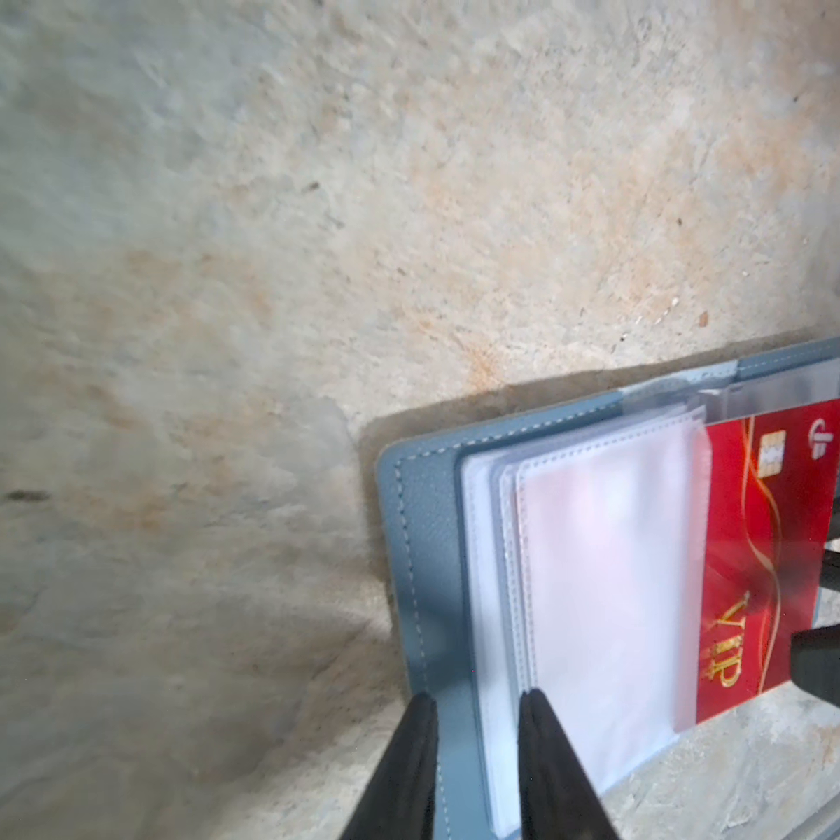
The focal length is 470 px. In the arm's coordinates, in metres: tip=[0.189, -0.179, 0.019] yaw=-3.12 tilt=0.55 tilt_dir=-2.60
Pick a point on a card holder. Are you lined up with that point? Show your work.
Card holder: at (423, 524)
Where the gripper would land: (452, 691)
Error right in the image: about -0.006 m
Error up in the image: about 0.036 m
Image right, in the arm's axes = (cos(yaw), sin(yaw)) = (cos(-3.12), sin(-3.12)) = (-1.000, -0.022)
Image up, in the arm's axes = (-sin(yaw), cos(yaw)) = (0.022, -1.000)
Move = error right * image right + error up * image up = -0.006 * (-1.000, -0.022) + 0.036 * (0.022, -1.000) = (0.007, -0.036) m
Goal = tip + move = (0.189, -0.179) + (0.007, -0.036) = (0.196, -0.215) m
Length of the move = sqrt(0.007^2 + (-0.036)^2) = 0.037 m
Lined up (within 0.02 m)? 0.037 >= 0.02, so no
